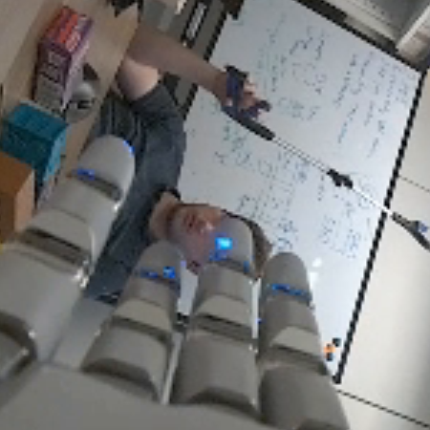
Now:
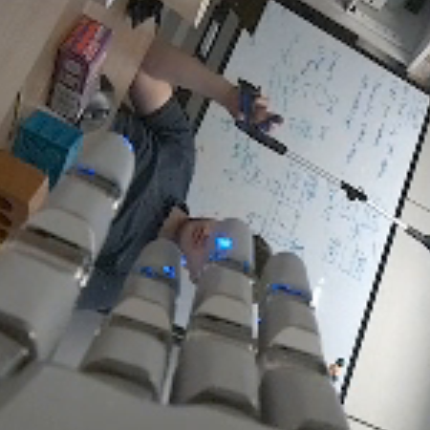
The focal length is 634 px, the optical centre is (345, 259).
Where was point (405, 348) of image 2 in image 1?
[401, 325]
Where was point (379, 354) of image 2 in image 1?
[375, 331]
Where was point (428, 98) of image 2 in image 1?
[418, 75]
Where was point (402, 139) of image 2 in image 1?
[393, 116]
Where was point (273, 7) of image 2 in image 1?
out of view
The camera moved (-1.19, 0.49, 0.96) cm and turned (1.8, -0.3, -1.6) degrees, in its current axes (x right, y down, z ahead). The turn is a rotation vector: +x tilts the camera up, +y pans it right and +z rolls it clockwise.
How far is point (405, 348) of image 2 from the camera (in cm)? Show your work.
In image 1: (401, 325)
Lens distortion: small, but non-square pixels can throw off triangulation
Estimated depth ≈ 248.2 cm
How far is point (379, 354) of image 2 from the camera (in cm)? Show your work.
In image 1: (375, 331)
Lens distortion: small, but non-square pixels can throw off triangulation
Estimated depth ≈ 243.7 cm
